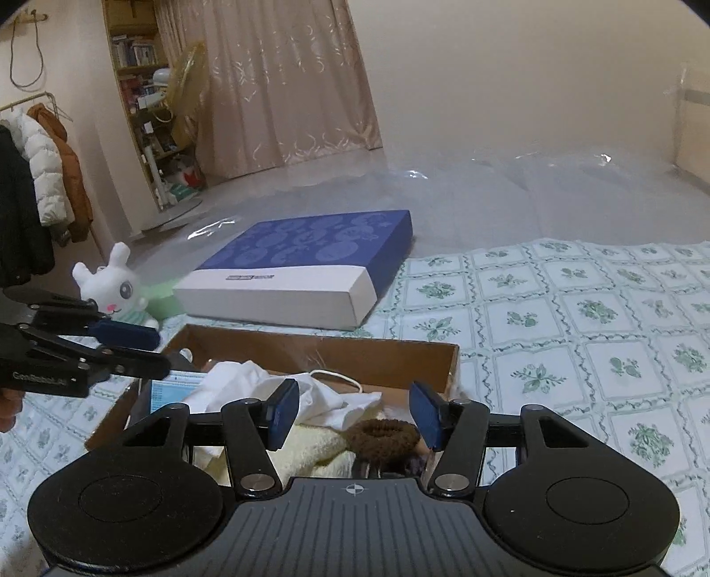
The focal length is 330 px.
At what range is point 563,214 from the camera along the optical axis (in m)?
0.54

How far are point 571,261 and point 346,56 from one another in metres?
1.70

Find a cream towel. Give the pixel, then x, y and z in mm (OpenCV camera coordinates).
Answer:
(310, 448), at (-28, 94, 206)

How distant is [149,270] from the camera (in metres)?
0.84

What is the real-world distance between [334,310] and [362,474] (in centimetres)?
23.1

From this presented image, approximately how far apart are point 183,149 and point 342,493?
2.42m

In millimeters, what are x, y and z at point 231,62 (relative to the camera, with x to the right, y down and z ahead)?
(-771, -1548, 1572)

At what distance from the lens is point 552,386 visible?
254mm

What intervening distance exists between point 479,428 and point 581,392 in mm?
238

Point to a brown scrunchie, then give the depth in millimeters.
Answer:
(383,437), 204 millimeters

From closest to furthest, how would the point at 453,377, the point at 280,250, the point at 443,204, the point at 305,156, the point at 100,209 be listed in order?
the point at 453,377, the point at 280,250, the point at 443,204, the point at 100,209, the point at 305,156

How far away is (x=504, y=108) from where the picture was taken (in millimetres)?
883

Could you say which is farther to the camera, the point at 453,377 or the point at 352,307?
the point at 352,307

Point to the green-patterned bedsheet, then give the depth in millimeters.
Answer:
[576,320], 308 millimeters

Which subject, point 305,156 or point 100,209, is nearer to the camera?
point 100,209

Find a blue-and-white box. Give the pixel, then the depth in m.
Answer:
(301, 271), 0.442 m

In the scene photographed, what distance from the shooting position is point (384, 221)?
54.0cm

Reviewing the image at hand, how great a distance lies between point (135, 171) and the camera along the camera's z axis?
1.53 metres

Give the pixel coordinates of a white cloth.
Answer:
(266, 391)

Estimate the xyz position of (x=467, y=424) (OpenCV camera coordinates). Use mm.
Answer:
(30, 31, 80)

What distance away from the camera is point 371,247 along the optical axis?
0.46 meters

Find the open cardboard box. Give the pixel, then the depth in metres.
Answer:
(381, 353), 0.287 metres

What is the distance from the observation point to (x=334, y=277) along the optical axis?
0.41 metres
